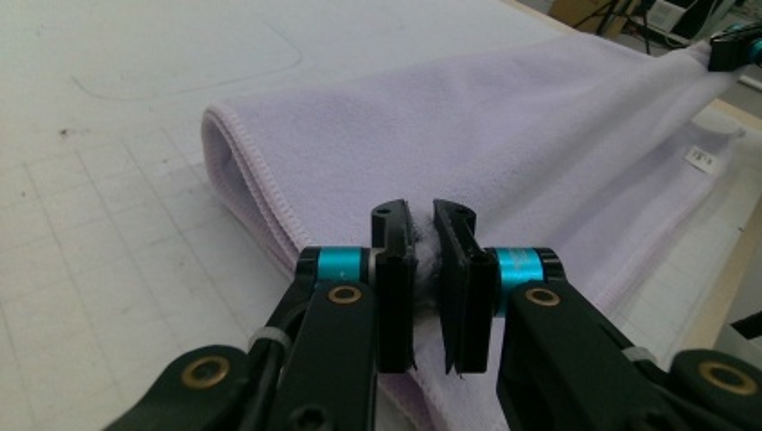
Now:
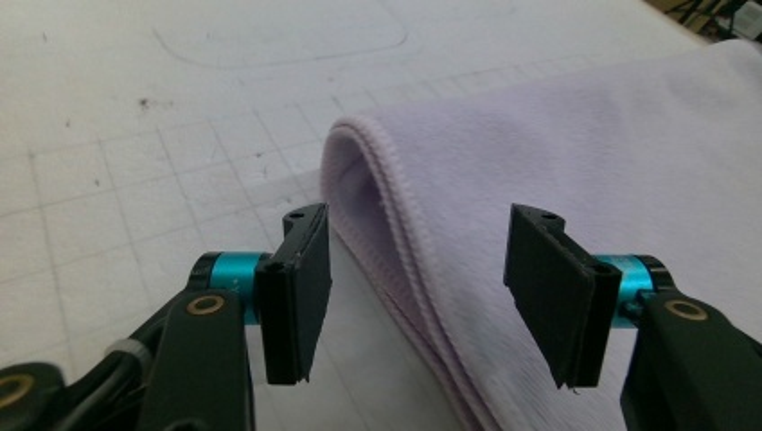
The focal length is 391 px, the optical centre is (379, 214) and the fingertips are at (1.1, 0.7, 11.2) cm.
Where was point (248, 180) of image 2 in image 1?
[156, 180]
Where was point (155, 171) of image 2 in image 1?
[74, 181]
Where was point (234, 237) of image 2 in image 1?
[142, 222]
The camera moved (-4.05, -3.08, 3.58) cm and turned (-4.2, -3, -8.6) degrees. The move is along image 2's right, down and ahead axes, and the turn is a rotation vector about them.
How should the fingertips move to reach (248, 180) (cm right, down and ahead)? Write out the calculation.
Match in image 1: (156, 180)
Lens distortion: small
Corrected for the turn = (156, 180) rotated by (4.2, 3, 8.6) degrees = (189, 121)
Shift in x = 189 - 248 = -59 px
Pixels from centre = 189 - 379 = -190 px
Depth = (focal length * move right - pixels from centre * move ahead) / shift = (391 * (-4.05) - (-190) * 3.58) / (-59) = (-1583.55 - (-680.2)) / (-59) = -903.35 / (-59) = 15.3 cm
Right of the camera = (x - centre x) * depth / focal length = (248 - 379) * 15.3 / 391 = -5.1 cm
Down from the camera = (y - centre y) * depth / focal length = (180 - 214) * 15.3 / 391 = -1.3 cm
From the fingertips = (right, down, depth) - fingertips = (-5.1, -1.3, 15.3) - (1.1, 0.7, 11.2) = (-6.2, -2.0, 4.1) cm
Between the fingers? no
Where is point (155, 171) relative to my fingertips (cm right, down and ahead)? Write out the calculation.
Match in image 1: (74, 181)
Lens distortion: small
Corrected for the turn = (74, 181) rotated by (4.2, 3, 8.6) degrees = (112, 111)
Shift in y = 111 - 171 = -60 px
Pixels from centre = 111 - 214 = -103 px
Depth = (focal length * move down - pixels from centre * move ahead) / shift = (391 * (-3.08) - (-103) * 3.58) / (-60) = (-1204.28 - (-368.74)) / (-60) = -835.54 / (-60) = 13.9 cm
Right of the camera = (x - centre x) * depth / focal length = (155 - 379) * 13.9 / 391 = -8.0 cm
Down from the camera = (y - centre y) * depth / focal length = (171 - 214) * 13.9 / 391 = -1.5 cm
From the fingertips = (right, down, depth) - fingertips = (-8.0, -1.5, 13.9) - (1.1, 0.7, 11.2) = (-9.1, -2.2, 2.7) cm
Between the fingers? no
